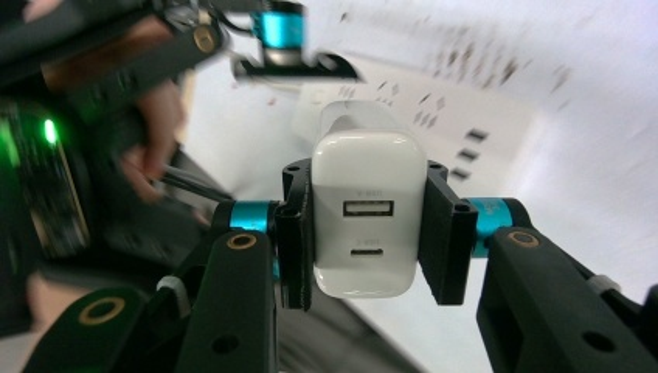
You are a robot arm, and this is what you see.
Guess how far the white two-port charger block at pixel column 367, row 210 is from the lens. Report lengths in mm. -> I'd say 97 mm.
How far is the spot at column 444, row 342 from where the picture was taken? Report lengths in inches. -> It's about 10.4 in away.
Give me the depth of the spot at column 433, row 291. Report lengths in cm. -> Looks like 9.2 cm.
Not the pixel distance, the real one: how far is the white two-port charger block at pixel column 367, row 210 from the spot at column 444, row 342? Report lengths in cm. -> I get 21.8 cm.
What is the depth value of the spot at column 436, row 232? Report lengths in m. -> It's about 0.090 m away.
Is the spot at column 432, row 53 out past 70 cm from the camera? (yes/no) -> no
